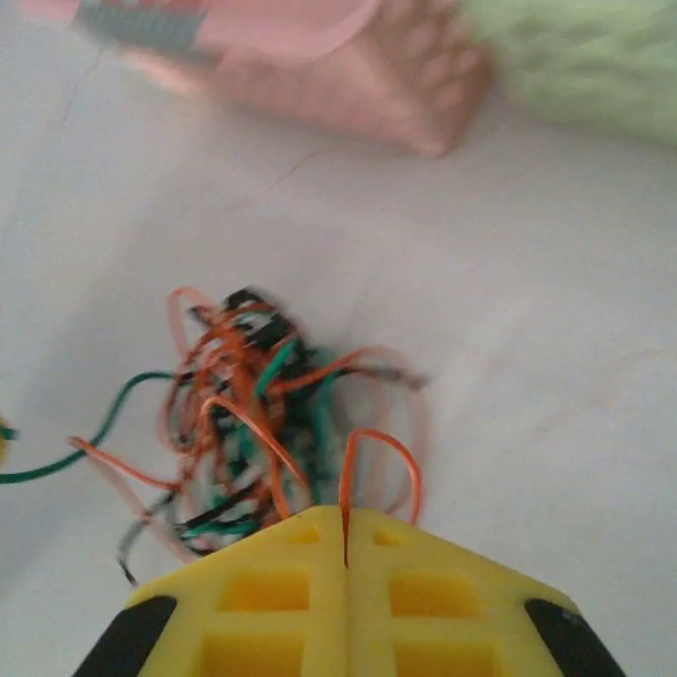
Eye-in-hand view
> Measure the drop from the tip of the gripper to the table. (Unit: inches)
About 3.9 inches.
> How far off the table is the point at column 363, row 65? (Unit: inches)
About 2.7 inches.
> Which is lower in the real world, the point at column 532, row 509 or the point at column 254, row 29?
The point at column 532, row 509.
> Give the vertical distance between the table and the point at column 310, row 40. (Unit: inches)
About 3.2 inches.
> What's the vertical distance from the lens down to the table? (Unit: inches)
About 7.3 inches.
